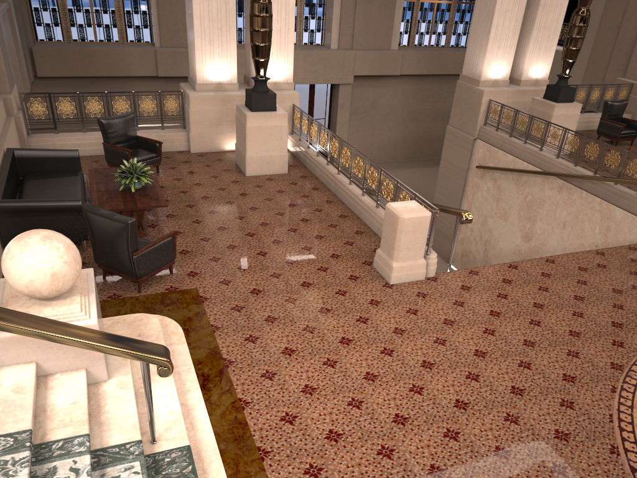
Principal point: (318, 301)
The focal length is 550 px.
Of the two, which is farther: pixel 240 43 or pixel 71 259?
pixel 240 43

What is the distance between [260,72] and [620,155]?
7535 millimetres

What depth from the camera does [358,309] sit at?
5622 millimetres

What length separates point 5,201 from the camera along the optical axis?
5.67 meters

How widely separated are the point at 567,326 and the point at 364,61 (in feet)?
44.1

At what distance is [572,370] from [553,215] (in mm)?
5664

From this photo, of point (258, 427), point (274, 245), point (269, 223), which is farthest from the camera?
point (269, 223)

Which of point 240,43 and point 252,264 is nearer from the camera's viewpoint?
point 252,264

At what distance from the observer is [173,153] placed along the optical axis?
31.1ft

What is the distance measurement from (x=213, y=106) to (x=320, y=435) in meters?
7.00

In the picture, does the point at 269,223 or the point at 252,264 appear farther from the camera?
the point at 269,223

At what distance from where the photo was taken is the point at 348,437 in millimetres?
4112

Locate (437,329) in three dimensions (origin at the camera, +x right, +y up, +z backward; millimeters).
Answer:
(1174, -272, -5402)

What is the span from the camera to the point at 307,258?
6.50 metres

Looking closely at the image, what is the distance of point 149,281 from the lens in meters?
5.84

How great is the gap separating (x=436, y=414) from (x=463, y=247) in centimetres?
873

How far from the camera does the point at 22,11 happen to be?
13.3m

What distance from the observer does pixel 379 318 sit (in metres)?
5.51

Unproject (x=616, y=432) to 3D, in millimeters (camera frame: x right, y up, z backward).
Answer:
(2357, -1036, -4341)

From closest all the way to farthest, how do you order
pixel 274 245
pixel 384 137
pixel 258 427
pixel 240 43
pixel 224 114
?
1. pixel 258 427
2. pixel 274 245
3. pixel 224 114
4. pixel 240 43
5. pixel 384 137

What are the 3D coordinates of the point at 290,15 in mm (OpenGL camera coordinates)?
(-478, 4842, -9261)

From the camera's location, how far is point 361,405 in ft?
14.5

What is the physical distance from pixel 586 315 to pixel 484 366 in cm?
164
